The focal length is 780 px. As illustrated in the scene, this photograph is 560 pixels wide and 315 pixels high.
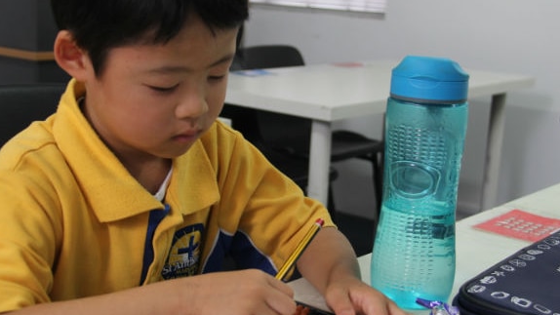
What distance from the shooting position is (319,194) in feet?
6.74

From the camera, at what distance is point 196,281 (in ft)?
2.36

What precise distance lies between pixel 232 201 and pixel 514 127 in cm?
243

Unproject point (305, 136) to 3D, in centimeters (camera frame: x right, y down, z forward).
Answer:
(9, -8, 288)

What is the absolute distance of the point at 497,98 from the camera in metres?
2.92

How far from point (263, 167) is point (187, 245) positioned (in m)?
0.16

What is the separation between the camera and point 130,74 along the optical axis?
30.0 inches

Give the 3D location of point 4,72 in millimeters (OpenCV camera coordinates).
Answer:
(-1087, -335, 3074)

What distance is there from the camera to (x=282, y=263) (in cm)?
100

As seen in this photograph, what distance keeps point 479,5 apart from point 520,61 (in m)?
0.28

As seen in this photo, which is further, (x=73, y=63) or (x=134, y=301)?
(x=73, y=63)

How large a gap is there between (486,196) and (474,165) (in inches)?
16.2

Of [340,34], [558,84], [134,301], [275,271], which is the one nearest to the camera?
[134,301]

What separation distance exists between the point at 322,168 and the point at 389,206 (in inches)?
47.6

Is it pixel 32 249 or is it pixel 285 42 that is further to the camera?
pixel 285 42

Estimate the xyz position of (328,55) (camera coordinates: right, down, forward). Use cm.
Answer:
(22, -47, 364)

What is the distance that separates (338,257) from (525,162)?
96.9 inches

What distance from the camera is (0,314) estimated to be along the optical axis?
0.68 meters

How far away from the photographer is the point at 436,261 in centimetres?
82

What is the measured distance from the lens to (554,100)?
3.07 metres

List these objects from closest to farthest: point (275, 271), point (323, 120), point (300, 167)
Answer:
point (275, 271)
point (323, 120)
point (300, 167)

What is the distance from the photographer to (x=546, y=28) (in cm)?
304

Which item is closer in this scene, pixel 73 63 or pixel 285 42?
pixel 73 63
